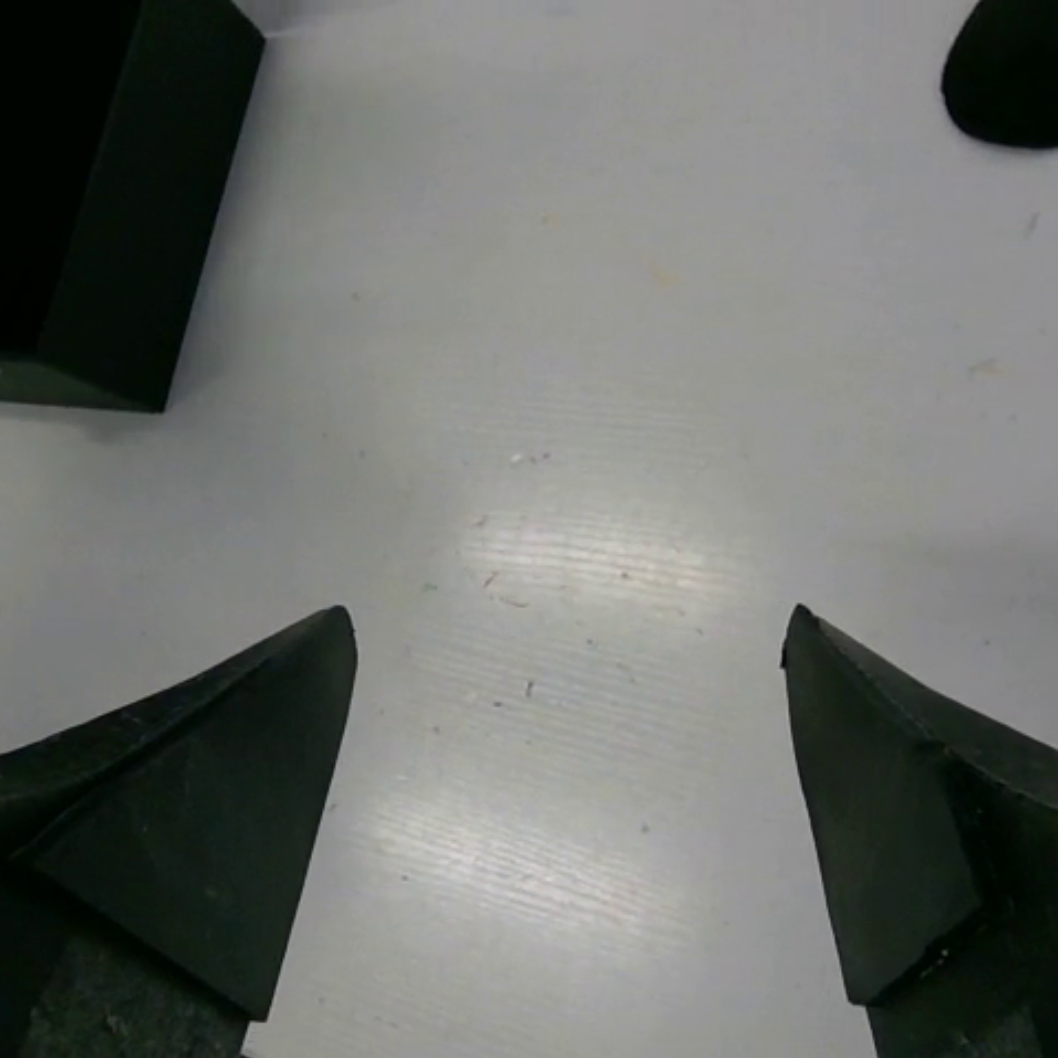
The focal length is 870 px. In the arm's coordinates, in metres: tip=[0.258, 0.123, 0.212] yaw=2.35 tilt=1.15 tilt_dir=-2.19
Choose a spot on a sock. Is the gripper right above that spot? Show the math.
Sock: at (1043, 71)
Spot straight below the gripper: (778, 696)
Gap right in the picture ≈ 0.120 m
Gap up in the picture ≈ 0.248 m
Picture right, in the arm's axes = (cos(yaw), sin(yaw)) = (cos(2.35), sin(2.35)) = (-0.703, 0.711)
Picture up, in the arm's axes = (-sin(yaw), cos(yaw)) = (-0.711, -0.703)
Move = gap right × picture right + gap up × picture up = 0.120 × (-0.703, 0.711) + 0.248 × (-0.711, -0.703) = (-0.261, -0.089) m
Target = tip + move = (0.258, 0.123) + (-0.261, -0.089) = (-0.003, 0.034) m
Length of the move = √((-0.261)² + (-0.089)²) = 0.276 m
Lined up (within 0.02 m)? 0.276 ≥ 0.02, so no
